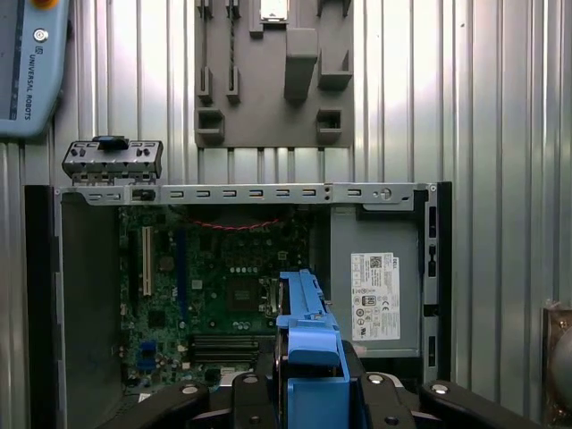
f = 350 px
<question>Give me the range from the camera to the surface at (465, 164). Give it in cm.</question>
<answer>roughly 47.0cm</answer>
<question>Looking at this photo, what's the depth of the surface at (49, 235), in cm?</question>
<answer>roughly 29.6cm</answer>
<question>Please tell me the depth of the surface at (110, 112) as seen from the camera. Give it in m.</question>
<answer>roughly 0.467m</answer>
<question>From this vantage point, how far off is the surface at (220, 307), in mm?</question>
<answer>roughly 452mm</answer>
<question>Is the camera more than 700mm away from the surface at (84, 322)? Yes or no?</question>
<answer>no</answer>
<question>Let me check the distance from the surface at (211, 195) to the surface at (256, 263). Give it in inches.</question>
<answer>roughly 6.7in</answer>
